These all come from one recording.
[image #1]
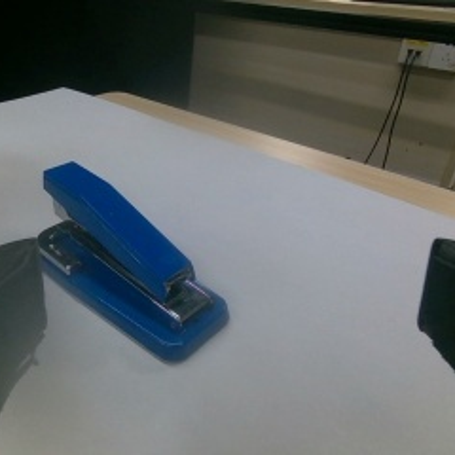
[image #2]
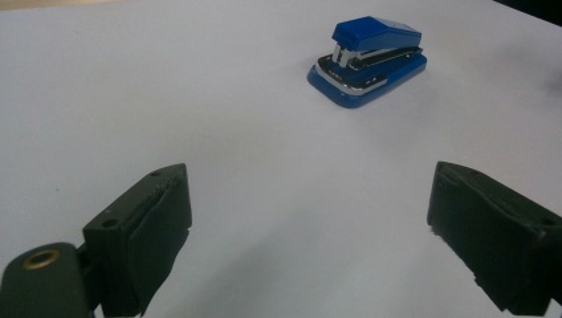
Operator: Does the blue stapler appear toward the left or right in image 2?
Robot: right
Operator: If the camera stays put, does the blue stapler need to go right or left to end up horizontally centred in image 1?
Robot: right
